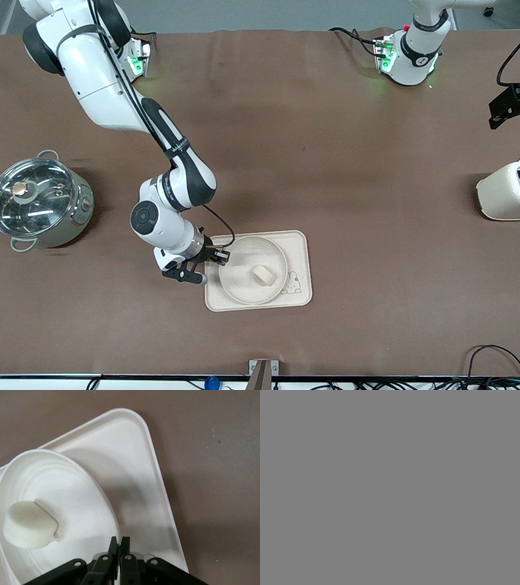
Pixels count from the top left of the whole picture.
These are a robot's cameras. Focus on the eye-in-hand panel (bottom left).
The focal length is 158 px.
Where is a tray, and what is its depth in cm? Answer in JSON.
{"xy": [134, 467], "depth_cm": 16.5}
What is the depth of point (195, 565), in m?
0.156
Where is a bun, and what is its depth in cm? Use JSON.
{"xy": [29, 526], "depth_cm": 16.4}
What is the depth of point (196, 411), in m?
0.144
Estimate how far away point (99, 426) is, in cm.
17.4
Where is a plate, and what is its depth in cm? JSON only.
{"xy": [81, 507], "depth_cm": 17.5}
